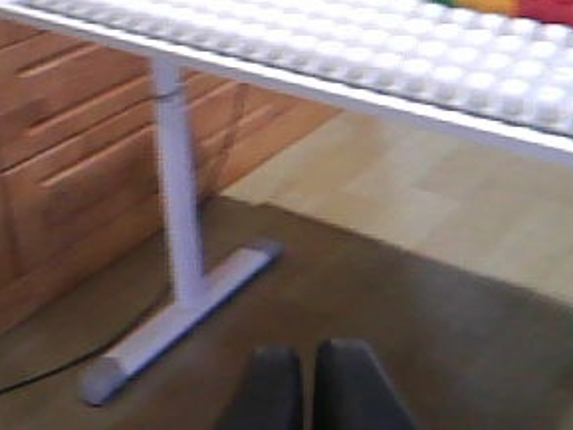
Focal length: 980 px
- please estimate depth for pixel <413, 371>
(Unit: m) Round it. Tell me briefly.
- Roughly 1.6 m.
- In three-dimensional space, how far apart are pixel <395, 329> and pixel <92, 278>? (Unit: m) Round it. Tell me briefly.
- That's roughly 0.6 m.
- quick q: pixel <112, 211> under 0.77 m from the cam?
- no
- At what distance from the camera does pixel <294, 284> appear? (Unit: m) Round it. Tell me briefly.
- Around 1.8 m.
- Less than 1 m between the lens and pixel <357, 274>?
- no
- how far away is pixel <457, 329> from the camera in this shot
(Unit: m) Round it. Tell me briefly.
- Roughly 1.7 m.
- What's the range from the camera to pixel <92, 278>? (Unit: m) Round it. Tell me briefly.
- Around 1.8 m.
